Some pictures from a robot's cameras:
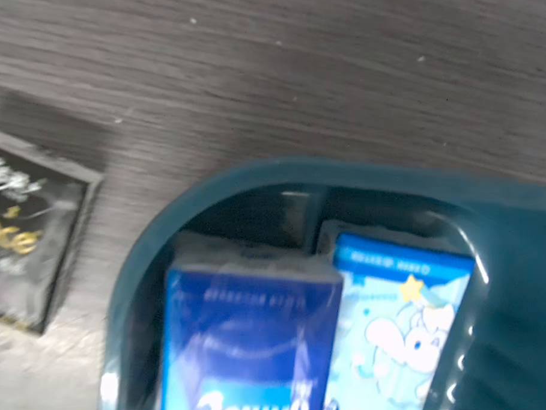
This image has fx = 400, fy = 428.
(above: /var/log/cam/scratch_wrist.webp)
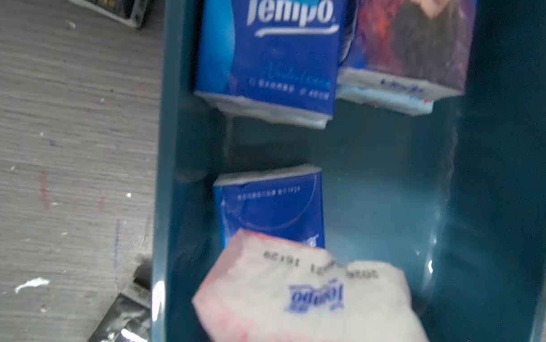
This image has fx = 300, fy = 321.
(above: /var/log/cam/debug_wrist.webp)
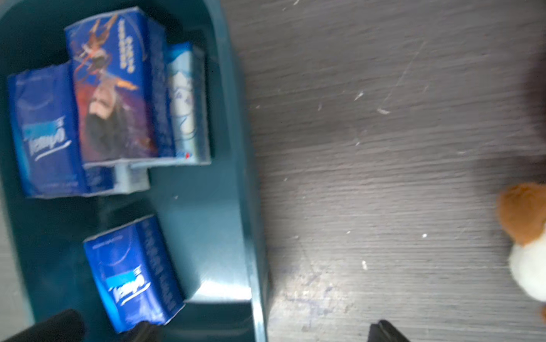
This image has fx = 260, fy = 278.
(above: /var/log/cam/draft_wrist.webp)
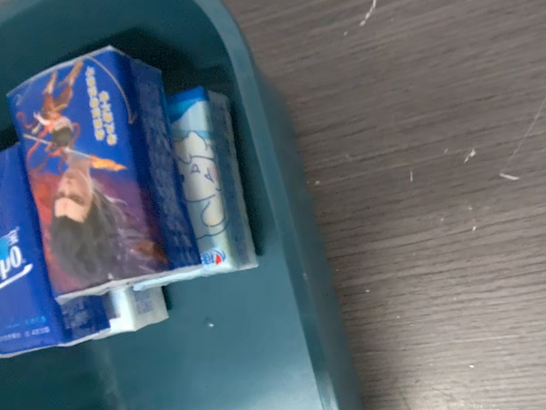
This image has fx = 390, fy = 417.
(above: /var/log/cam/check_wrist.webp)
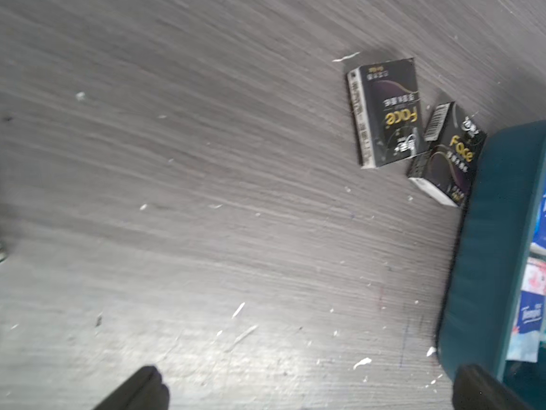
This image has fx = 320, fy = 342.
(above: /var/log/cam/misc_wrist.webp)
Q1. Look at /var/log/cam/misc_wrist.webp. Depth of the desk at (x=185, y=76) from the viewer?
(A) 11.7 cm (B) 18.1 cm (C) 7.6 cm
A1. B

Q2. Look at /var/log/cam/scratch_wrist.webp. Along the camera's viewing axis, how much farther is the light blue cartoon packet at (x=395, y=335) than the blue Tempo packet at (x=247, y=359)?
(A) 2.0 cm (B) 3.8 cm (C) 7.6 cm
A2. B

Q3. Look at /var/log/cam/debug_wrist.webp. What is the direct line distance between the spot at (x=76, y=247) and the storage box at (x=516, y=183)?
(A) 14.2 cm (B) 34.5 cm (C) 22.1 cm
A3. C

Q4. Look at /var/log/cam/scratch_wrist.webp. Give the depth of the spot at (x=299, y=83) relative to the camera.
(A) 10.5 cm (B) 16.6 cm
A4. B

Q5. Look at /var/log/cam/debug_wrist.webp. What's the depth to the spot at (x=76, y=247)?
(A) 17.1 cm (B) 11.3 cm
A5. A

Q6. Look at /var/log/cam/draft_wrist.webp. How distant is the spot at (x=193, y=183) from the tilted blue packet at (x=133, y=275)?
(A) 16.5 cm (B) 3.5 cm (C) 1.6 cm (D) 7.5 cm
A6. D

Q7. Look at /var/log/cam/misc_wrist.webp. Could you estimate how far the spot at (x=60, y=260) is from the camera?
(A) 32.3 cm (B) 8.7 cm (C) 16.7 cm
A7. C

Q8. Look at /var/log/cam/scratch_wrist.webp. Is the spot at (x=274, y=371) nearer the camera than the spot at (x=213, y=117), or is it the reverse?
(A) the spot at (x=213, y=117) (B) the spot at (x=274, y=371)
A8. B

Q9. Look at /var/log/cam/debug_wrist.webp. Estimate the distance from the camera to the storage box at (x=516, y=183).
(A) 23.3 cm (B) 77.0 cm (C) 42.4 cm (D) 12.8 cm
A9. D

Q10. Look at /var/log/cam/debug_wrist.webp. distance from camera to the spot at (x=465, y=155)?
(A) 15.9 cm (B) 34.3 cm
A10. A

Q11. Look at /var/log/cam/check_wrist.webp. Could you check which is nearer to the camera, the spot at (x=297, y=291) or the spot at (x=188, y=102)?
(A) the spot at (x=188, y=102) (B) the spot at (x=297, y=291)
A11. B

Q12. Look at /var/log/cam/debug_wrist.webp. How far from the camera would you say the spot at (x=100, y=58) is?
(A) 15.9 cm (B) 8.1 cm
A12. A

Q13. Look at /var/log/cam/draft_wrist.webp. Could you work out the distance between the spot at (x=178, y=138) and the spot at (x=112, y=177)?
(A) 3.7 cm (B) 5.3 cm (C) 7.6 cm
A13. B

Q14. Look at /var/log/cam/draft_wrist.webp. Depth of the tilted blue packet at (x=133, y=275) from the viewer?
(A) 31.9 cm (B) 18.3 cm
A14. B

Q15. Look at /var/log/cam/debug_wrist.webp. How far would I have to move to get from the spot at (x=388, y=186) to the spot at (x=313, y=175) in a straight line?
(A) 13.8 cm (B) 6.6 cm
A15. B

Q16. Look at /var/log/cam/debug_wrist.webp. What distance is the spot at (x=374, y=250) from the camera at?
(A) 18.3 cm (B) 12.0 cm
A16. A

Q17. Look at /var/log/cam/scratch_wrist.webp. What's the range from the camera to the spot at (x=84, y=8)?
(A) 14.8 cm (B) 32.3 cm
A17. A

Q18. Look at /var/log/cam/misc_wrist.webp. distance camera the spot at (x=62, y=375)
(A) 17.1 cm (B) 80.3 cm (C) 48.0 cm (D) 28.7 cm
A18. A

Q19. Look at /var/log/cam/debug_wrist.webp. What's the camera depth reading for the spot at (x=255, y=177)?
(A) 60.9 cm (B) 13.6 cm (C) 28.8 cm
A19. B

